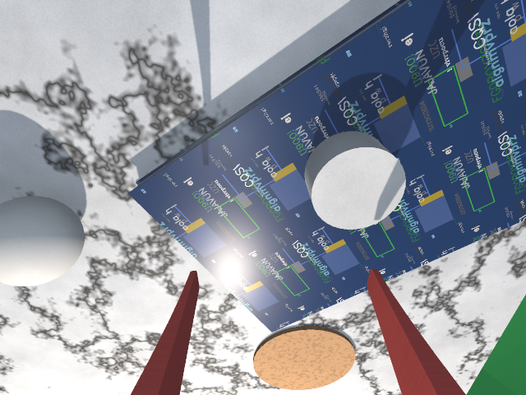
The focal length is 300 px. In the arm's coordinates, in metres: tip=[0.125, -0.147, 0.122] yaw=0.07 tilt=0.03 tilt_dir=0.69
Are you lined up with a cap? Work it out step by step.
Cap: at (353, 180)
Where the gripper would land: (277, 226)
Gap right in the image ≈ 0.036 m
Gap up in the image ≈ 0.045 m
Image right, in the arm's axes = (cos(yaw), sin(yaw)) = (cos(0.07), sin(0.07)) = (0.998, 0.070)
Image up, in the arm's axes = (-sin(yaw), cos(yaw)) = (-0.070, 0.998)
Move = gap right * image right + gap up * image up = 0.036 * (0.998, 0.070) + 0.045 * (-0.070, 0.998) = (0.033, 0.047) m
Target = tip + move = (0.125, -0.147) + (0.033, 0.047) = (0.158, -0.100) m
Distance to move = sqrt(0.033^2 + 0.047^2) = 0.057 m
Lined up (within 0.02 m)? 0.057 >= 0.02, so no
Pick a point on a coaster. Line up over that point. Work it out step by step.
Coaster: at (304, 357)
Where the gripper would land: (277, 226)
Gap right in the image ≈ 0.029 m
Gap up in the image ≈ -0.160 m
Image right, in the arm's axes = (cos(yaw), sin(yaw)) = (cos(0.07), sin(0.07)) = (0.998, 0.070)
Image up, in the arm's axes = (-sin(yaw), cos(yaw)) = (-0.070, 0.998)
Move = gap right * image right + gap up * image up = 0.029 * (0.998, 0.070) + (-0.160) * (-0.070, 0.998) = (0.040, -0.158) m
Target = tip + move = (0.125, -0.147) + (0.040, -0.158) = (0.165, -0.305) m
Distance to move = sqrt(0.040^2 + (-0.158)^2) = 0.163 m
Lined up before moving (within 0.02 m)? 0.163 >= 0.02, so no
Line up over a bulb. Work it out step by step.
Bulb: at (38, 240)
Where the gripper would land: (277, 226)
Gap right in the image ≈ -0.129 m
Gap up in the image ≈ 0.015 m, ignoring height (the point only appears below the landing spot because of the viewpoint)
Image right, in the arm's axes = (cos(yaw), sin(yaw)) = (cos(0.07), sin(0.07)) = (0.998, 0.070)
Image up, in the arm's axes = (-sin(yaw), cos(yaw)) = (-0.070, 0.998)
Move = gap right * image right + gap up * image up = -0.129 * (0.998, 0.070) + 0.015 * (-0.070, 0.998) = (-0.130, 0.006) m
Target = tip + move = (0.125, -0.147) + (-0.130, 0.006) = (-0.005, -0.141) m
Distance to move = sqrt((-0.130)^2 + 0.006^2) = 0.130 m
Lined up before moving (within 0.02 m)? 0.130 >= 0.02, so no
